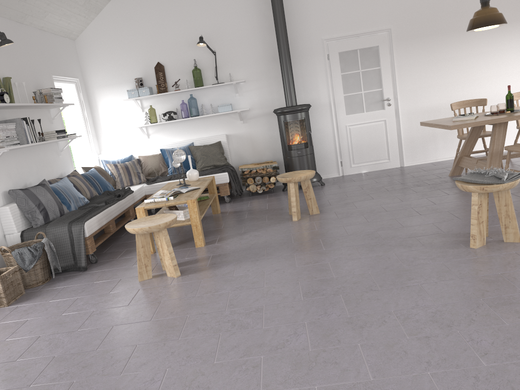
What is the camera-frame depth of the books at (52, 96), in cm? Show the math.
Edges: (43, 96), (62, 96)
Real span across the line of sight ~ 22.8 cm
Span in pixels = 62 - 43 = 19 px
Focal length ~ 450 px
Distance = focal length * real span / span in pixels = 450 * 22.8 / 19 = 540.0 cm
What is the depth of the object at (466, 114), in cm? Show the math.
Edges: (458, 116), (474, 113)
Real span across the line of sight ~ 18.2 cm
Span in pixels = sqrt((474 - 458)**2 + (116 - 113)**2) = 16 px
Distance = focal length * real span / span in pixels = 450 * 18.2 / 16 = 511.9 cm
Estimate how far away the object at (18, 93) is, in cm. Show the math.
Edges: (15, 82), (20, 103)
Real span across the line of sight ~ 23.5 cm
Span in pixels = sqrt((20 - 15)**2 + (103 - 82)**2) = 22 px
Distance = focal length * real span / span in pixels = 450 * 23.5 / 22 = 480.7 cm
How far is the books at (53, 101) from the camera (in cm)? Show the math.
Edges: (45, 101), (63, 101)
Real span across the line of sight ~ 22.3 cm
Span in pixels = 63 - 45 = 18 px
Distance = focal length * real span / span in pixels = 450 * 22.3 / 18 = 557.5 cm
